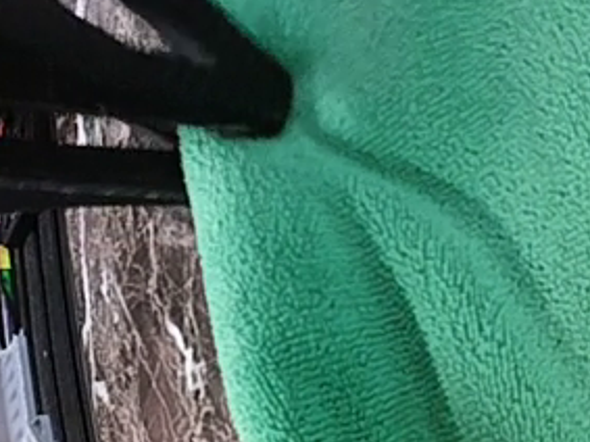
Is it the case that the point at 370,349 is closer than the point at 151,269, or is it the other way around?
the point at 370,349

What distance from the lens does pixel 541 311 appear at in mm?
97

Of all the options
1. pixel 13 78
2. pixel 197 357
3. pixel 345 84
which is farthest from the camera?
pixel 197 357

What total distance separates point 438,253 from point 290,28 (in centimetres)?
5.6

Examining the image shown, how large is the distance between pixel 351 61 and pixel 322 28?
10 mm

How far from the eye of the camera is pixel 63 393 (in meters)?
0.30

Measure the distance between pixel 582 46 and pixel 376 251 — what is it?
1.73 inches

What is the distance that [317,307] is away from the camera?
104 millimetres

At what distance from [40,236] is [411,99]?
0.901 feet

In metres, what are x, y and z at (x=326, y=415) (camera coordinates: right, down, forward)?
(0.004, 0.027, 0.097)

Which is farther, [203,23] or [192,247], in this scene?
[192,247]

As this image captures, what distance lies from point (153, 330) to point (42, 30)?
145 millimetres

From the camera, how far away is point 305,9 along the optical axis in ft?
0.43

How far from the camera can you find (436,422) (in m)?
0.10

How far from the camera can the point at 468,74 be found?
0.359 feet

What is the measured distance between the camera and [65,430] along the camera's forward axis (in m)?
0.30

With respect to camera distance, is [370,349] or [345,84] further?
[345,84]

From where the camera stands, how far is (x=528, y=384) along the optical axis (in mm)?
95

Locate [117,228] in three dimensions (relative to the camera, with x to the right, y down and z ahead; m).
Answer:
(-0.066, 0.003, 0.260)

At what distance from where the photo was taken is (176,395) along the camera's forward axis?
0.704 ft

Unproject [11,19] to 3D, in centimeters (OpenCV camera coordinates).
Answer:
(-4.3, -3.0, 9.9)

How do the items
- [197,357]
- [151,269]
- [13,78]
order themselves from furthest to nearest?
1. [151,269]
2. [197,357]
3. [13,78]
